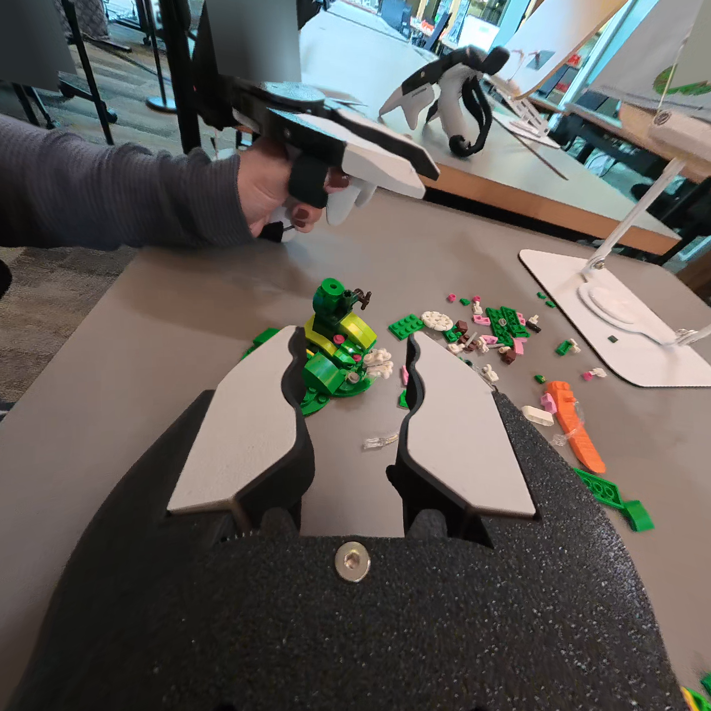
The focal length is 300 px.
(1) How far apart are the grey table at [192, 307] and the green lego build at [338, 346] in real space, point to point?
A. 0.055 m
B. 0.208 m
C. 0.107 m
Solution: C. 0.107 m
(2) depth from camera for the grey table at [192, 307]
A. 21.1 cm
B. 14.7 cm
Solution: A. 21.1 cm
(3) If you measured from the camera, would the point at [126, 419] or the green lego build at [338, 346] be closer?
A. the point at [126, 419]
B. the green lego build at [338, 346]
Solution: A. the point at [126, 419]
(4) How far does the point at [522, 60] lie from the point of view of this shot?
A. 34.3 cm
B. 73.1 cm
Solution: B. 73.1 cm
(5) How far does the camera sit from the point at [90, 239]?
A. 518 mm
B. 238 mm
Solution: B. 238 mm
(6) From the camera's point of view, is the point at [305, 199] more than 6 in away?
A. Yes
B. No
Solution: A. Yes
